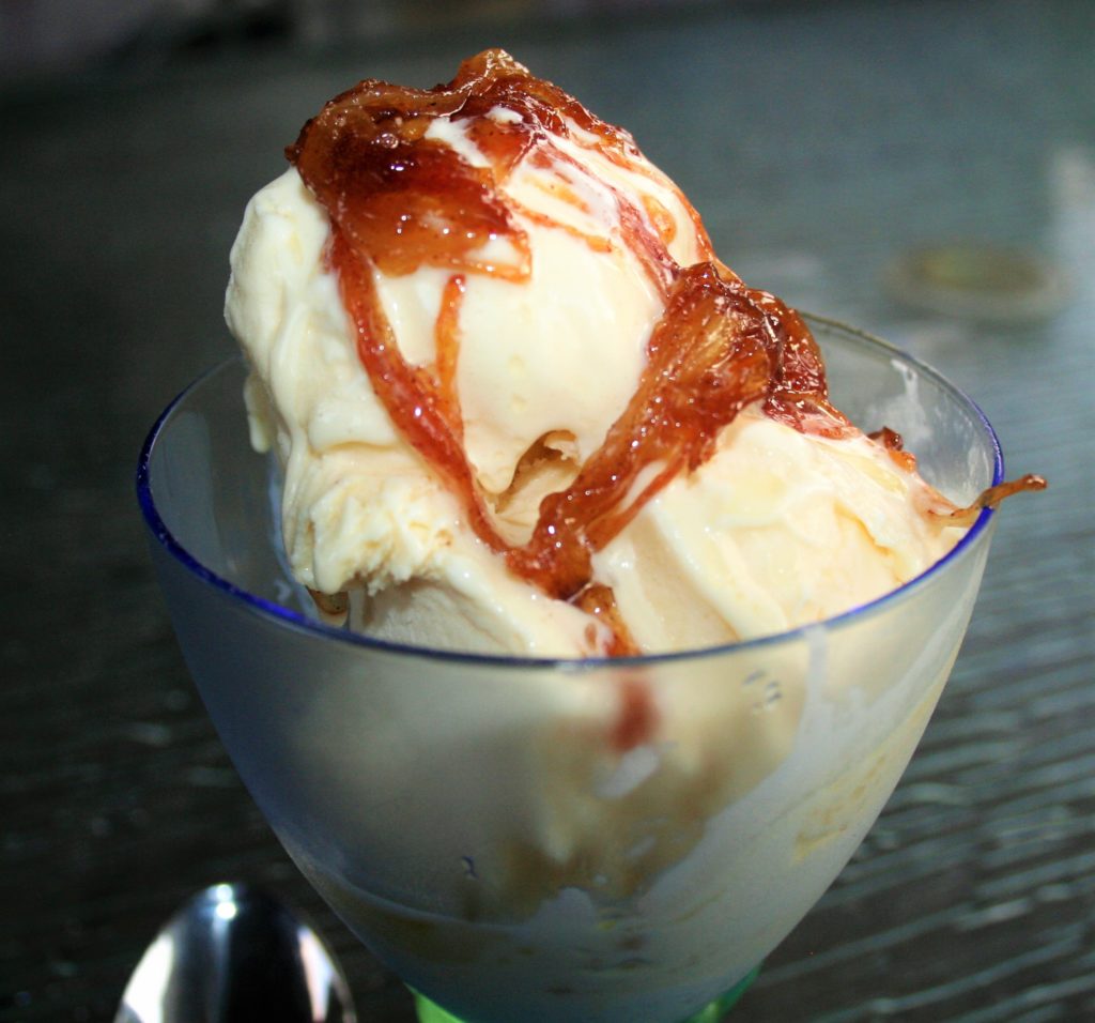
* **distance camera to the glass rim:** 20.2 cm
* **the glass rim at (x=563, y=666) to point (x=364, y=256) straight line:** 6.3 cm
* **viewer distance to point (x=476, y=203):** 23.8 cm
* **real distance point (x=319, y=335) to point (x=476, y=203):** 2.5 cm
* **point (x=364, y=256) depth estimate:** 23.6 cm
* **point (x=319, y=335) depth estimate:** 23.8 cm
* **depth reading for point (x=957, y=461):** 26.4 cm
